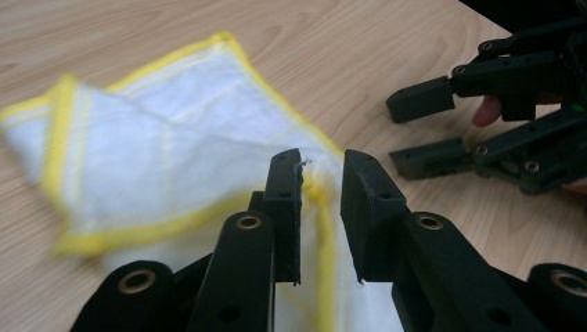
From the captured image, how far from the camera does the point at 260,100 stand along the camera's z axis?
0.647ft

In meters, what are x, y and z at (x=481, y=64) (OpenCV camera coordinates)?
(0.115, -0.063, 0.184)

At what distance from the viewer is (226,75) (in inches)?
7.73

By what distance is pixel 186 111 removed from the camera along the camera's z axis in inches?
6.93

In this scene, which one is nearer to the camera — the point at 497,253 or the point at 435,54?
the point at 497,253

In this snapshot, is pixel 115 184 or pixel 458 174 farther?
pixel 458 174

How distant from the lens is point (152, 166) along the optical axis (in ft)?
0.51

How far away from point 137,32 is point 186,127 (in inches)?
3.81

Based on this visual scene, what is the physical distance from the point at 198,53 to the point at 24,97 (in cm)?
10.0

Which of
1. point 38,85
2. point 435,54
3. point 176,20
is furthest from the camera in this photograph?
point 435,54

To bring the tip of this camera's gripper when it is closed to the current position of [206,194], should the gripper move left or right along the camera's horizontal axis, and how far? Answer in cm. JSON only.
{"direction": "left", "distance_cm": 5.4}

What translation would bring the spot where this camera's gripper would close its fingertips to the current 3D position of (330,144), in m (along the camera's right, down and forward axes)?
(0.013, -0.021, 0.077)

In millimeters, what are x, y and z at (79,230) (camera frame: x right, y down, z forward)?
(-98, 29, 137)

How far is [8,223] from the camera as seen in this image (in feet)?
0.44

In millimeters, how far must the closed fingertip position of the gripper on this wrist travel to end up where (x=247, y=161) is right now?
65

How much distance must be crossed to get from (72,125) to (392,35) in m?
0.26

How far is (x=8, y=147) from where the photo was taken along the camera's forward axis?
15.1cm

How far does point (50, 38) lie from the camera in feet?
0.63

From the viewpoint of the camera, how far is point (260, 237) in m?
0.07

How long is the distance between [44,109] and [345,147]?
0.552 feet

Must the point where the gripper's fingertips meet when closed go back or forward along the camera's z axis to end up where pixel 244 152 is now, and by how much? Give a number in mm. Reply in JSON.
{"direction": "forward", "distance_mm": 57}

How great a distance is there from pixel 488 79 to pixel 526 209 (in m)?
0.09

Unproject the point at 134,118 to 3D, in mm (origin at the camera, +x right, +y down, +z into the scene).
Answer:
(-86, -26, 162)

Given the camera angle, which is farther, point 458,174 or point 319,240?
point 458,174

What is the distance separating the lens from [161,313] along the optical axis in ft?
0.17

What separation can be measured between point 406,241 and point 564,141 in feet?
0.38

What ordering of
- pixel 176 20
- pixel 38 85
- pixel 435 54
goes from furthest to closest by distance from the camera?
pixel 435 54, pixel 176 20, pixel 38 85
